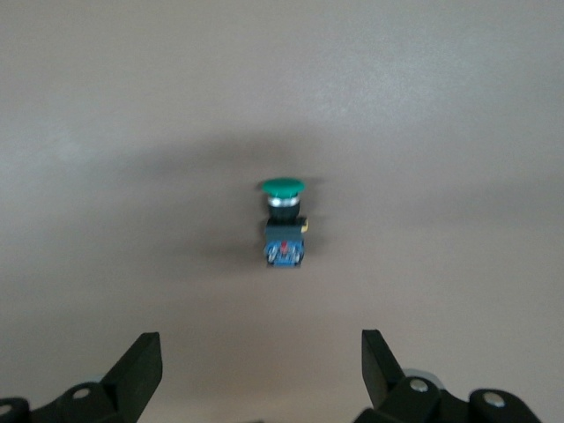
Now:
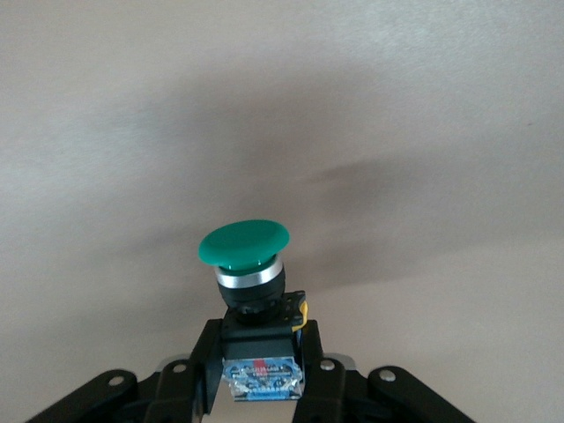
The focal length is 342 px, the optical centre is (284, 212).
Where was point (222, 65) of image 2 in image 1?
[234, 105]
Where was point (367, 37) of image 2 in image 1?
[316, 105]
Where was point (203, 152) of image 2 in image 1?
[212, 152]
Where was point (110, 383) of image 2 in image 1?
on the gripper
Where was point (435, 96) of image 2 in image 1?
[350, 143]
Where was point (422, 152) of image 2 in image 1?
[340, 173]
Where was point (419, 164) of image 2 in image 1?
[338, 180]
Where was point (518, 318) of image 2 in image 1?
[390, 287]
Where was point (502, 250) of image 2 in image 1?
[382, 240]
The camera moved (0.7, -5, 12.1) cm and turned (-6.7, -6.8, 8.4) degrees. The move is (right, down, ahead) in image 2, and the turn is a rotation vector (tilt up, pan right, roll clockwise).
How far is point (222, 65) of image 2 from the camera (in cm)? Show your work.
In image 1: (234, 105)
Lens distortion: small
Corrected for the turn = (234, 105) rotated by (6.7, 6.8, -8.4) degrees = (255, 67)
Parallax in x = 255 - 222 = 33 px
Pixels from centre = 255 - 284 = -29 px
Depth = (focal length * move right - pixels from centre * move ahead) / parallax = (342 * 0.7 - (-29) * 12.1) / 33 = (239.4 - (-350.9)) / 33 = 590.3 / 33 = 17.9 cm
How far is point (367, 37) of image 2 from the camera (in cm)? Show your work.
In image 1: (316, 105)
Lens distortion: small
Corrected for the turn = (316, 105) rotated by (6.7, 6.8, -8.4) degrees = (340, 50)
Parallax in x = 340 - 367 = -27 px
Pixels from centre = 340 - 284 = 56 px
Depth = (focal length * move right - pixels from centre * move ahead) / parallax = (342 * 0.7 - 56 * 12.1) / (-27) = (239.4 - 677.6) / (-27) = -438.2 / (-27) = 16.2 cm
